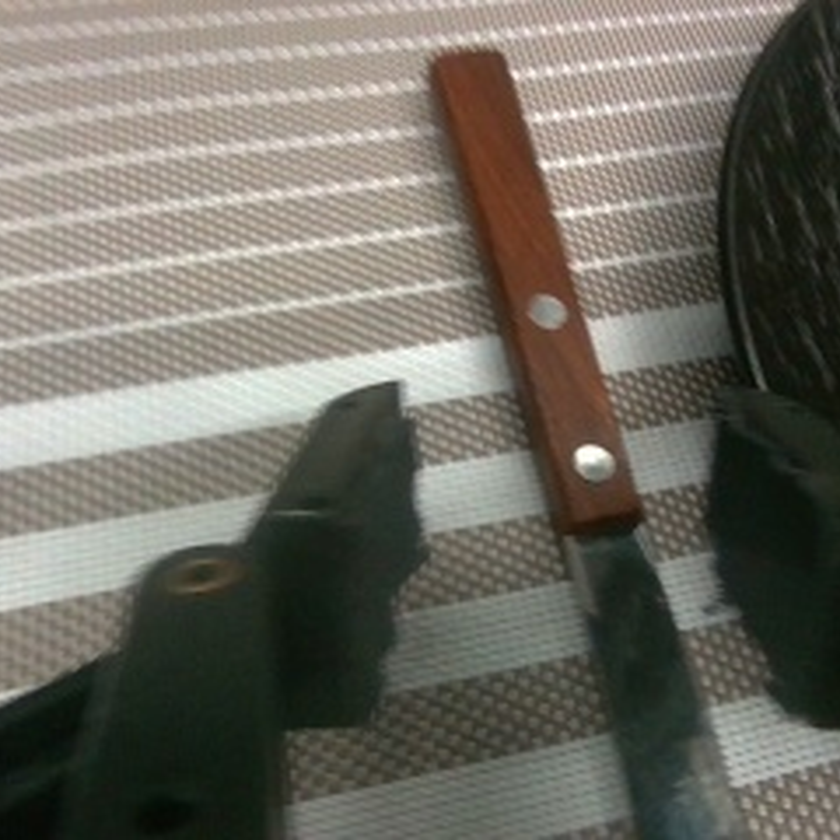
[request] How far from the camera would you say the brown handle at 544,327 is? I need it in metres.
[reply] That's 0.126 metres.
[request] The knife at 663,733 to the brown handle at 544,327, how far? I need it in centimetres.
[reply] Somewhere around 6.4 centimetres.
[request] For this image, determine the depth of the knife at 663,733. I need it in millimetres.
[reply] About 104 millimetres.
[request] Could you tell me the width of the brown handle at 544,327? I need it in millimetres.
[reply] Best guess: 12 millimetres.
